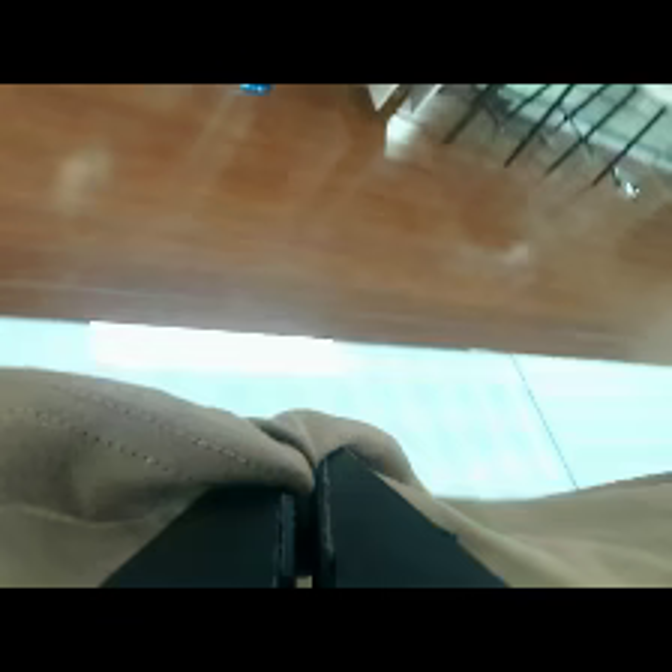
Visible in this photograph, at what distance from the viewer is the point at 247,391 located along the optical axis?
831 mm

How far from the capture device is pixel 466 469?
968 millimetres

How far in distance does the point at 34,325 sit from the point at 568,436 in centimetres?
82.6

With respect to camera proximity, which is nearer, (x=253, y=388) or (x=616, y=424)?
(x=253, y=388)

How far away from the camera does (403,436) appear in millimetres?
935

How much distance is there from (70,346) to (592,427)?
86.8cm

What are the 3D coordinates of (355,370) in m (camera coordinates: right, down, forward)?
(0.056, 0.030, 0.956)

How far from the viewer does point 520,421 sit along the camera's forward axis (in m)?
1.101

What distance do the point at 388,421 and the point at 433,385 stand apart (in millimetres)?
127

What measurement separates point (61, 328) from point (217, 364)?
0.177m

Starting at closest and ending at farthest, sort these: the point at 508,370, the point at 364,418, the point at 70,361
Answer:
1. the point at 70,361
2. the point at 364,418
3. the point at 508,370

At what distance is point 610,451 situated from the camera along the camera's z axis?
1.195 meters

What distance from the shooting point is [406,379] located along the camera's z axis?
1.005 metres

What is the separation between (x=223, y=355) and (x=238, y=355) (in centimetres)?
2.1

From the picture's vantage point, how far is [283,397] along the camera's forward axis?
856 mm

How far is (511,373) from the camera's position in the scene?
1161mm

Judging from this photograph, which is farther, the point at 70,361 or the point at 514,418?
the point at 514,418

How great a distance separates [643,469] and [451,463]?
461 mm

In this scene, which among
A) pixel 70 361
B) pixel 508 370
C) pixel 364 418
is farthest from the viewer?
pixel 508 370

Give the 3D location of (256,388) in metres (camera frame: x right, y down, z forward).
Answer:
(-0.066, 0.048, 0.842)

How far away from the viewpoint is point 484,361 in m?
1.139

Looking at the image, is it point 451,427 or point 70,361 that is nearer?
point 70,361

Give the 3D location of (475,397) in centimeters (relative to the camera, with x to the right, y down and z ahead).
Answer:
(24.1, 7.4, 107.0)
